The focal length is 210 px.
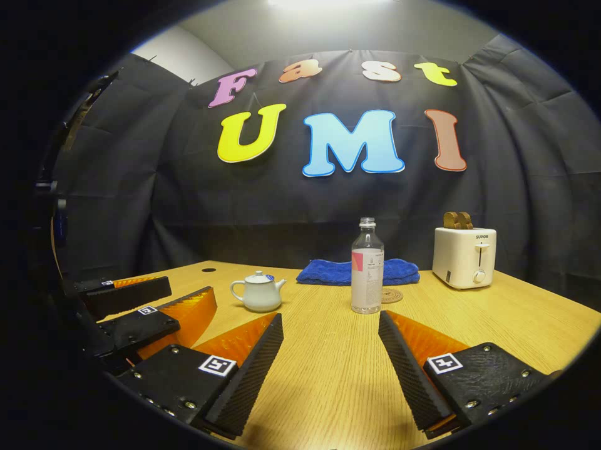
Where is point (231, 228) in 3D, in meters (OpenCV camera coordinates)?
(-0.275, 0.014, 0.764)

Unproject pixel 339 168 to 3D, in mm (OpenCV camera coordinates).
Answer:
(130, -222, 650)

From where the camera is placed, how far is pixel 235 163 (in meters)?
0.754

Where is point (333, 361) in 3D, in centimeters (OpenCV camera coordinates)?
(3.5, 19.6, 19.4)

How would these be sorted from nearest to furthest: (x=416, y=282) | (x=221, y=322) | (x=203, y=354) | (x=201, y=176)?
(x=203, y=354) → (x=221, y=322) → (x=416, y=282) → (x=201, y=176)

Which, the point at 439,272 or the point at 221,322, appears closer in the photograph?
the point at 221,322

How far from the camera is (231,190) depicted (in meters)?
0.757

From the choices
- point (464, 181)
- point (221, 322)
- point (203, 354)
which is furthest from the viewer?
point (464, 181)

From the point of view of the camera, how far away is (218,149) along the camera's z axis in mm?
743

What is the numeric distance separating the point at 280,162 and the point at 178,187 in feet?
1.469

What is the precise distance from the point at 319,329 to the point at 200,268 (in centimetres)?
58.5

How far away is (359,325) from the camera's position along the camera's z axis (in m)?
0.285

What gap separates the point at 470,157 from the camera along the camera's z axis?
0.523 meters

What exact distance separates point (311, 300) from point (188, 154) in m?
0.798

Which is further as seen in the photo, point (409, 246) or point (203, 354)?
point (409, 246)

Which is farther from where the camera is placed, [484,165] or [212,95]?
[212,95]

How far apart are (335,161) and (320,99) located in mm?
364

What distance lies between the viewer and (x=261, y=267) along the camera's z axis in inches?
28.98

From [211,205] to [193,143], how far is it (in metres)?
0.334

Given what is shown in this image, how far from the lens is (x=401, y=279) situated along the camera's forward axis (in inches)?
18.03

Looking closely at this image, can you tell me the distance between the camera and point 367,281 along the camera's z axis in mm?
318

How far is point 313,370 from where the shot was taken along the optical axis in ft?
0.581

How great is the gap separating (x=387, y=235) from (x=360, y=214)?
0.398 ft
